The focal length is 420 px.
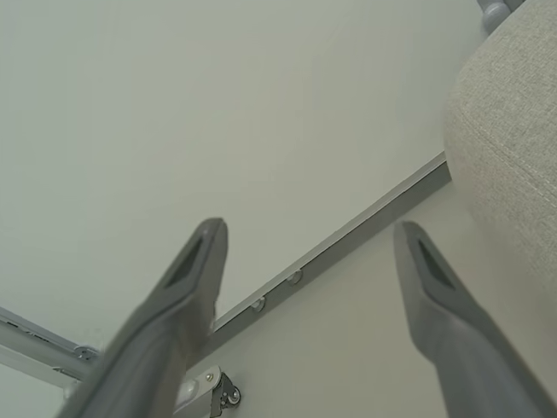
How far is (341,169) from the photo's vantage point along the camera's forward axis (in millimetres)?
695

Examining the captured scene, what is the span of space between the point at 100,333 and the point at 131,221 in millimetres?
289

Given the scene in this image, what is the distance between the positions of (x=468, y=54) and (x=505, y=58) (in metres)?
0.334

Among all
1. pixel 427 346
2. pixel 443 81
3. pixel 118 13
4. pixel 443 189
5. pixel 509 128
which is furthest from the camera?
pixel 443 189

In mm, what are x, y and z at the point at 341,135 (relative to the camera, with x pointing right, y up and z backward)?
(101, 117, -660)

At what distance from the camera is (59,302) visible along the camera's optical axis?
2.613 ft

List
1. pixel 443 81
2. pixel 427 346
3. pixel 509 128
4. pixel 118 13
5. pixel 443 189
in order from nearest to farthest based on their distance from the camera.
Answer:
pixel 427 346, pixel 509 128, pixel 118 13, pixel 443 81, pixel 443 189

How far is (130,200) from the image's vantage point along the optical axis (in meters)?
0.690

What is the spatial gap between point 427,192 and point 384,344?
0.292 meters

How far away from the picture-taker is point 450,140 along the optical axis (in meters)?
0.361

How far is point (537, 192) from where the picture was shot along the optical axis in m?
0.246

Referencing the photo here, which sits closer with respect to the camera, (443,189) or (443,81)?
(443,81)

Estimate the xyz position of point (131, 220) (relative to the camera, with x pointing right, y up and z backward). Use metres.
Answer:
(-0.246, -0.020, -0.712)

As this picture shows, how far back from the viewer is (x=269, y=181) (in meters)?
0.695

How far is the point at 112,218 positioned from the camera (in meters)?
0.706

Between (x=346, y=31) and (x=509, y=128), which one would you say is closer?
(x=509, y=128)

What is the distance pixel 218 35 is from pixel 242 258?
396mm

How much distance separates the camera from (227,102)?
61.5 cm

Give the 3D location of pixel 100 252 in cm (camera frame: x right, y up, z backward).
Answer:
(-31.1, -7.7, -74.4)

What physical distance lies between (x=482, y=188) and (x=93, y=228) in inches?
24.29

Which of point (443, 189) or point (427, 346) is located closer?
point (427, 346)

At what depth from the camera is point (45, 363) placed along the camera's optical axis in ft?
2.565

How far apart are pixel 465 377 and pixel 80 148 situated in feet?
2.167
